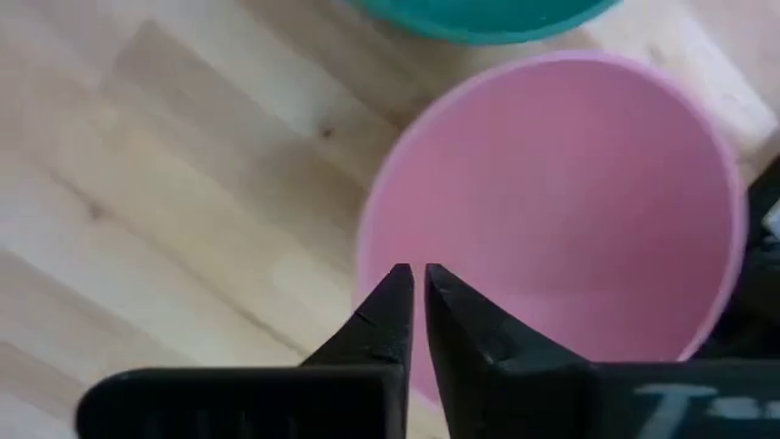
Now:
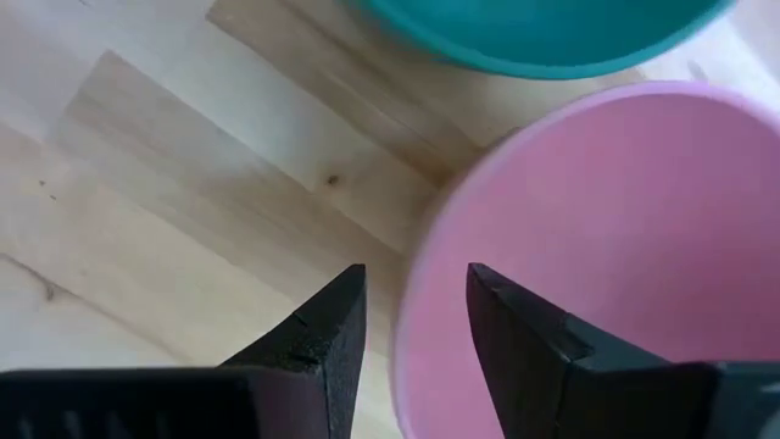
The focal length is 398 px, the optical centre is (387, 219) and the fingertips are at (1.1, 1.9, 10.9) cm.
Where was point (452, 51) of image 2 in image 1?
[424, 27]
